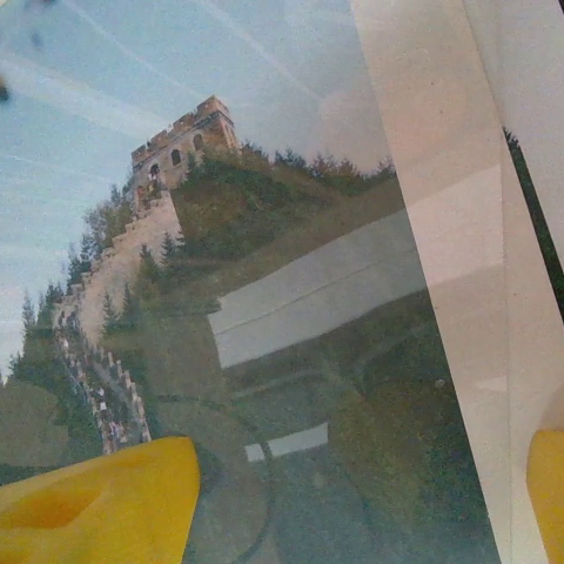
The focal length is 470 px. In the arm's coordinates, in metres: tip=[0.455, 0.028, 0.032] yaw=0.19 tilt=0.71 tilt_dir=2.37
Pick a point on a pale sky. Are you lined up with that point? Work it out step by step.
Pale sky: at (120, 67)
Spot straight below the gripper: (391, 441)
Error right in the image ≈ -0.091 m
Error up in the image ≈ 0.115 m
Image right, in the arm's axes = (cos(yaw), sin(yaw)) = (cos(0.19), sin(0.19)) = (0.982, 0.189)
Image up, in the arm's axes = (-sin(yaw), cos(yaw)) = (-0.189, 0.982)
Move = error right × image right + error up × image up = -0.091 × (0.982, 0.189) + 0.115 × (-0.189, 0.982) = (-0.111, 0.096) m
New position = tip + move = (0.455, 0.028) + (-0.111, 0.096) = (0.344, 0.124) m
Length of the move = √((-0.111)² + 0.096²) = 0.147 m
Lined up (within 0.02 m)? 0.147 ≥ 0.02, so no
